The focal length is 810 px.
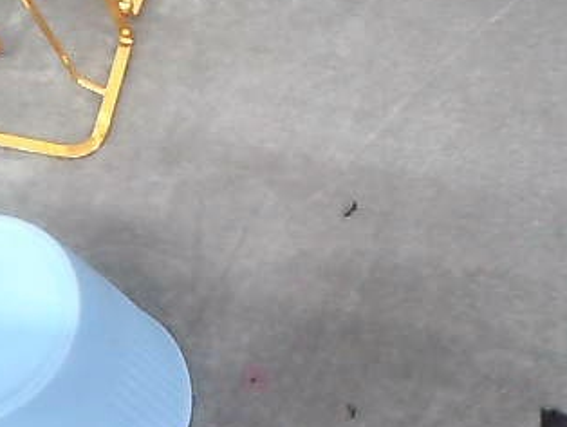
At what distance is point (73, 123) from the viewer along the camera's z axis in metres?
0.347

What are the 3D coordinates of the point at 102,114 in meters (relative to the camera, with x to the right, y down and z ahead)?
(-0.077, -0.042, 0.346)

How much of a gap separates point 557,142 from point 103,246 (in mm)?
186

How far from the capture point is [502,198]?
0.327 m

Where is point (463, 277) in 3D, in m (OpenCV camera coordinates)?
(0.068, 0.024, 0.313)

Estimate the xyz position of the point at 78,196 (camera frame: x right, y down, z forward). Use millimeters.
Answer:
(-84, -7, 332)

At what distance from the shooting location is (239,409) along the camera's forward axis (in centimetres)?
29.4

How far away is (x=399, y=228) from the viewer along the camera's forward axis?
1.058 feet

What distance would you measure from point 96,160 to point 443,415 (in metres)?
0.171

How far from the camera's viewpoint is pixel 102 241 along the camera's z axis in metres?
0.324

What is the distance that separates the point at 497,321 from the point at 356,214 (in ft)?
0.218

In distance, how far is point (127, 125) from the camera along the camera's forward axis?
1.134ft

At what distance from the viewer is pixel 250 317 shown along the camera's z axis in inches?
12.15

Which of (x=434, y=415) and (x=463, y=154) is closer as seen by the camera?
(x=434, y=415)

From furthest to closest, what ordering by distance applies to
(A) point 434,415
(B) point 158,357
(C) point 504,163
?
(C) point 504,163
(A) point 434,415
(B) point 158,357

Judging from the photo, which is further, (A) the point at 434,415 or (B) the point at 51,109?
(B) the point at 51,109

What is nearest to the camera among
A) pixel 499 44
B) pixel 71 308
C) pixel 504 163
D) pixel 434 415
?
pixel 71 308

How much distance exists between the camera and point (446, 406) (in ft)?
0.961

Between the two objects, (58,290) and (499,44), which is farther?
(499,44)

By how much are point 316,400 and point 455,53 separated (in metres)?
0.161

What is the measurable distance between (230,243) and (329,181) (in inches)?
1.88

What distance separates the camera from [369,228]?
32.3cm

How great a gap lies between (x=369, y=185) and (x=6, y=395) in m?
0.181
